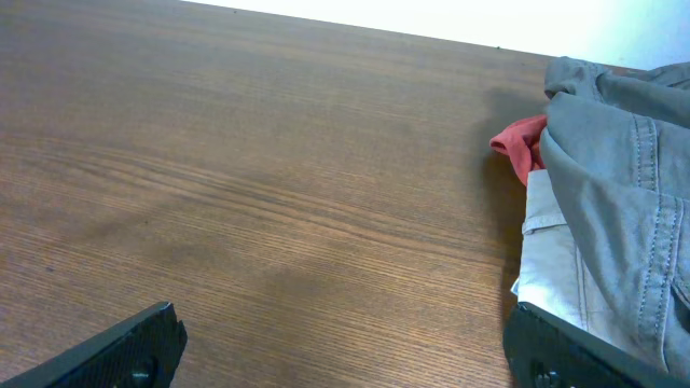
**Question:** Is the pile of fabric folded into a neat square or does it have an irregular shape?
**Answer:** The pile of fabric has an irregular, crumpled shape.

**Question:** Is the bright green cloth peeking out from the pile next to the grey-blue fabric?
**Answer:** The cloth peeking out next to the grey-blue fabric is red, not green.

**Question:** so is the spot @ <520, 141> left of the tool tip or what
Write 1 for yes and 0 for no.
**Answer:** 0

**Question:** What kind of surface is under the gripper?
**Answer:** It is a brown surface with a wood-grain look.

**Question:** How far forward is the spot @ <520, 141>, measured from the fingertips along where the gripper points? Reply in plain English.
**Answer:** About 25.2 centimeters, forward only.

